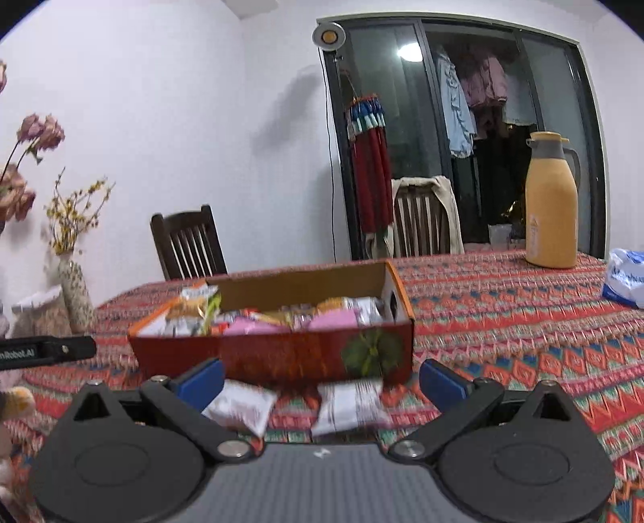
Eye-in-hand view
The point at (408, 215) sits 164cm from the camera.
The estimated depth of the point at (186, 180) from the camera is 118cm.
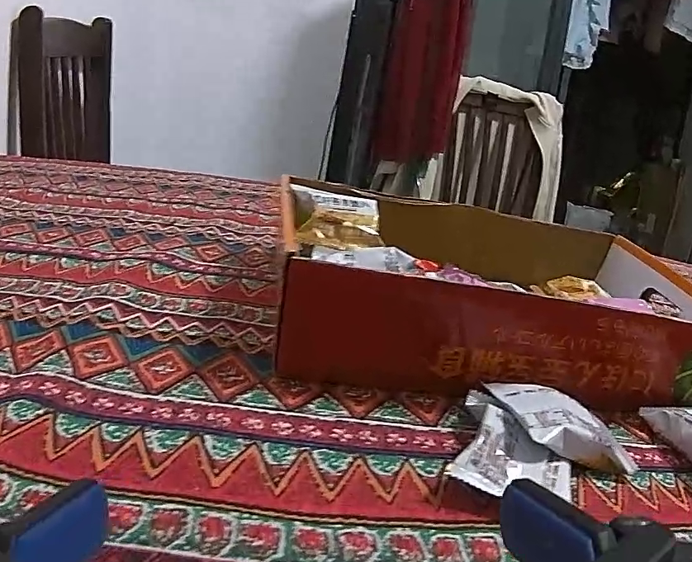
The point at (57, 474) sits 22cm from the camera.
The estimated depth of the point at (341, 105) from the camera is 202cm.
